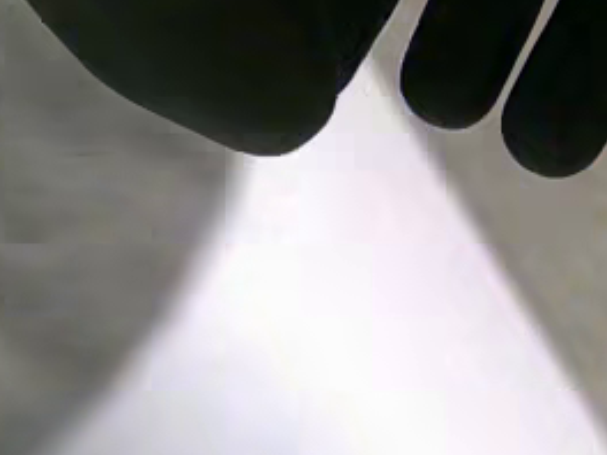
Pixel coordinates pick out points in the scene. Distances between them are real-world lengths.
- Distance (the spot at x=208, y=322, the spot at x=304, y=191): 13 cm
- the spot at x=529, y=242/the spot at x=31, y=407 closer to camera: The spot at x=31, y=407
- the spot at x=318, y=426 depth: 38 cm
